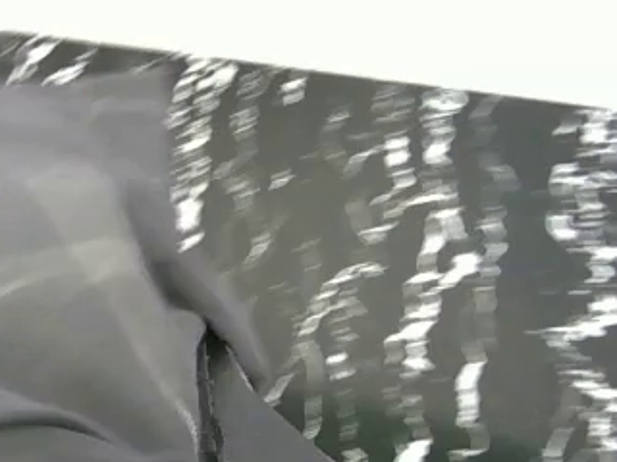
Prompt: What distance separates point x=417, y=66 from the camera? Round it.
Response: 71 centimetres

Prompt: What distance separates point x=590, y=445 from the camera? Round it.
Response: 53 centimetres

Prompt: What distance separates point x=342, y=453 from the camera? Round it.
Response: 51 centimetres

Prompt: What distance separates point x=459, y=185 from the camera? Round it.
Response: 65 centimetres

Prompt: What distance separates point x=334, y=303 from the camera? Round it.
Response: 57 centimetres

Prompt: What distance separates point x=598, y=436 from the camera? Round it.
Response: 54 centimetres

